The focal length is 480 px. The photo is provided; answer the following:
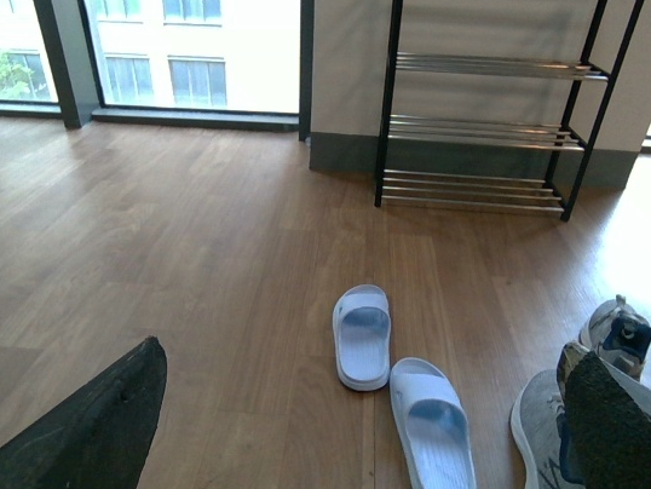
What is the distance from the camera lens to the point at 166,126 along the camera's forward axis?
181.2 cm

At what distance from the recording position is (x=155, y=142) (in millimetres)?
1660

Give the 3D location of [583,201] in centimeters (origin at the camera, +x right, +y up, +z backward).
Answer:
(67.6, 11.2, -127.6)

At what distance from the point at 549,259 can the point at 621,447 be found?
104.9cm

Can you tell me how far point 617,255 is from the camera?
3.455ft

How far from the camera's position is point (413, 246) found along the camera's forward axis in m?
1.073

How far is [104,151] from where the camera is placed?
5.167 feet

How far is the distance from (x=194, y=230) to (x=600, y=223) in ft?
3.206

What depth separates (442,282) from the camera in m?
0.958

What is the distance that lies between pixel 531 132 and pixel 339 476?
3.523 ft

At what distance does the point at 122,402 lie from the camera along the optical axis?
0.263ft

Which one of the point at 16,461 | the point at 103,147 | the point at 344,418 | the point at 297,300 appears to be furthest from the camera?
the point at 103,147

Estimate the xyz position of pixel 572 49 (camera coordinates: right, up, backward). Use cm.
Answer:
(59.9, 47.3, -118.2)

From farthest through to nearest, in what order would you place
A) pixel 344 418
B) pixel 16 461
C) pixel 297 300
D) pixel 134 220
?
pixel 134 220
pixel 297 300
pixel 344 418
pixel 16 461

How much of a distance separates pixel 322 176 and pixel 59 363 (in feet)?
2.845

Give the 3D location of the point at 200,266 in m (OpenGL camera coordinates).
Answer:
(-0.261, -0.047, -0.999)

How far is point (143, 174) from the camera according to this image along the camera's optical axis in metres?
1.419

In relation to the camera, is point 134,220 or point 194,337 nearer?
point 194,337

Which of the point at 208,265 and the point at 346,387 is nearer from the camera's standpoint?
the point at 346,387

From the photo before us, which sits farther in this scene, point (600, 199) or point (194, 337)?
point (600, 199)

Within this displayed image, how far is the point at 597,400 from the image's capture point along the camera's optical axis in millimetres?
87

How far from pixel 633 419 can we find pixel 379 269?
920 millimetres

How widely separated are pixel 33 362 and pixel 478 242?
900mm
